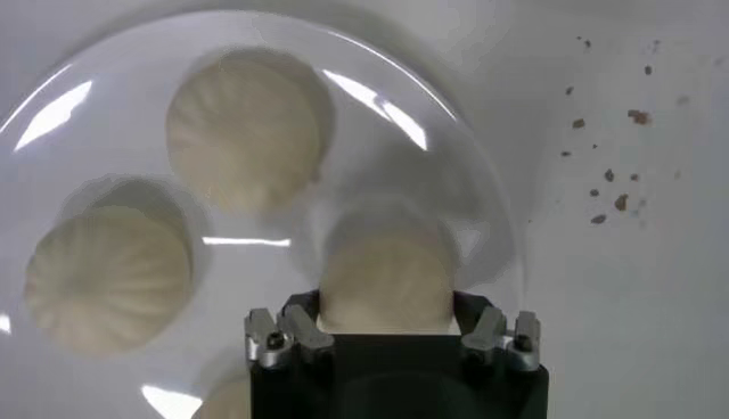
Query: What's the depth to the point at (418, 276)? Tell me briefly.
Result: Looks like 22.5 cm.
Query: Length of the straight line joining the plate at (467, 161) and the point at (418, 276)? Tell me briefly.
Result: roughly 7.4 cm
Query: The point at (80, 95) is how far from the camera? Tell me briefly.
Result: 20.0 cm.
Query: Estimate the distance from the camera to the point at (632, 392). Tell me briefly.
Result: Around 26.9 cm.
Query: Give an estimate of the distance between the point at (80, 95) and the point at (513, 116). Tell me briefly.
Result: The distance is about 25.0 cm.
